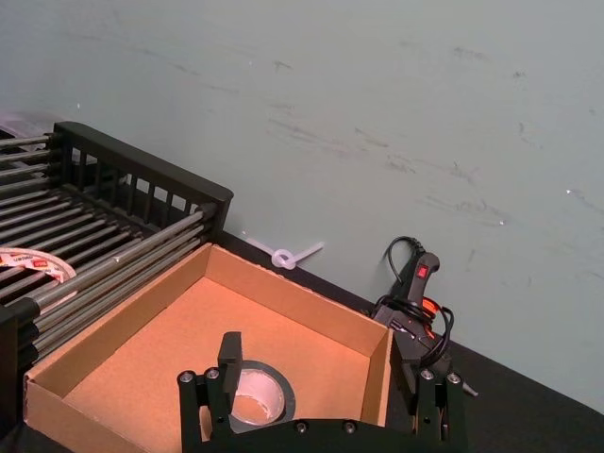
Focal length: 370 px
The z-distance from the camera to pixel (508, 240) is 375mm.
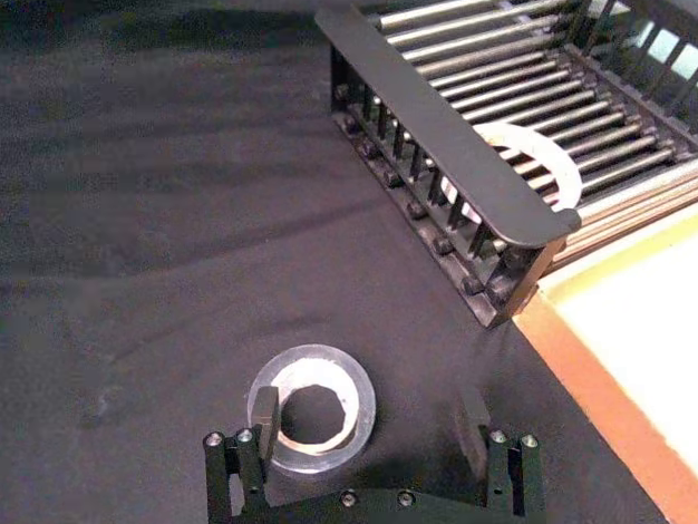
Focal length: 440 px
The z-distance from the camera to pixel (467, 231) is 261mm.
